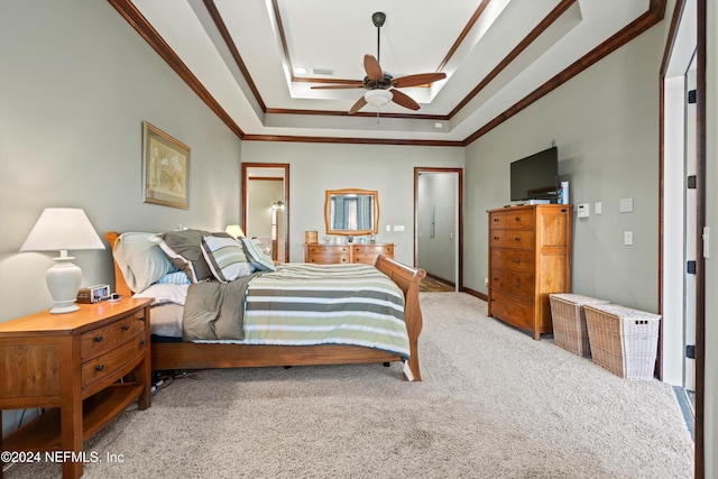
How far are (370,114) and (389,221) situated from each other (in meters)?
1.89

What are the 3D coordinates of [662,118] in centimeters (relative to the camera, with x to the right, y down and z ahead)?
(226, -90, 230)

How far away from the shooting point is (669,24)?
211 cm

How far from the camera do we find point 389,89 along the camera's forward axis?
3.28 meters

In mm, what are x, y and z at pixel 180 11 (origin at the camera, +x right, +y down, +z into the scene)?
(-1363, -1734, 2352)

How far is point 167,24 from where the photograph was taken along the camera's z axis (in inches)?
98.0

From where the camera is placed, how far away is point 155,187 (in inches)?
108

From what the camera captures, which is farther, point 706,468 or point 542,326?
point 542,326

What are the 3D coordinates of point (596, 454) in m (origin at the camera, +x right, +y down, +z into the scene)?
(1.17, 1.06, 1.52)

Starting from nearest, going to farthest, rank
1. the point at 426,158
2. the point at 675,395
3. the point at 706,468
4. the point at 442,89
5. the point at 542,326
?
the point at 706,468 < the point at 675,395 < the point at 542,326 < the point at 442,89 < the point at 426,158

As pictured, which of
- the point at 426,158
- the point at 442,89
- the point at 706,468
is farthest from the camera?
the point at 426,158

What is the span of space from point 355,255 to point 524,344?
115 inches

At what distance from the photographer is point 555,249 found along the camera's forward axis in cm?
317

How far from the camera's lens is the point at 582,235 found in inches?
121

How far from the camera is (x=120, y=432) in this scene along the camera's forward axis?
1.68 metres

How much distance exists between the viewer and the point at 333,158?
18.5 ft

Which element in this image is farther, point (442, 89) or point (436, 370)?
point (442, 89)

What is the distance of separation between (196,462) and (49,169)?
177cm

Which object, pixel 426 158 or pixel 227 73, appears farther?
pixel 426 158

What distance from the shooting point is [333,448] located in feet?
5.13

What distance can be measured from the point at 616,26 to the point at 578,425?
3038 millimetres

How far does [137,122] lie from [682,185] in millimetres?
4178

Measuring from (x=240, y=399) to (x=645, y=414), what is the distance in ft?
8.19
